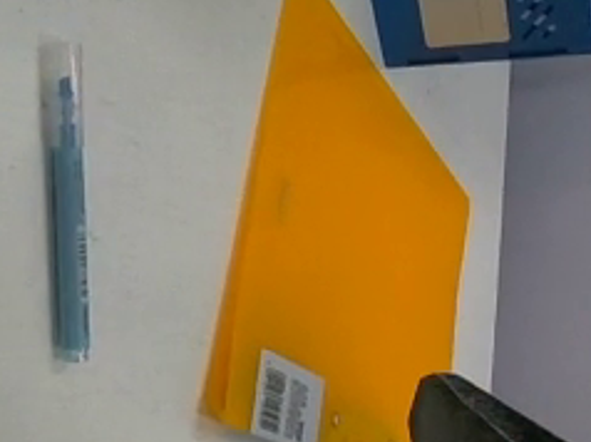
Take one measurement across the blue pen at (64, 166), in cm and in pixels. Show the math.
Actual span ≈ 11.9 cm
Edges: (58, 42), (74, 360)
Span in the image = √((74 - 58)² + (360 - 42)²) = 318 px
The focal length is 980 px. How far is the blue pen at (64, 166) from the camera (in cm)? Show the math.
Depth = focal length · actual span / span in the image = 980 · 11.9 / 318 = 36.7 cm
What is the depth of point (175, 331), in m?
0.437
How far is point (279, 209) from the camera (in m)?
0.501
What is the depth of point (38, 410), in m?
0.364
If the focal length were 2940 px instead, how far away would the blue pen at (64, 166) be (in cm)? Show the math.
Depth = focal length · actual span / span in the image = 2940 · 11.9 / 318 = 110.0 cm
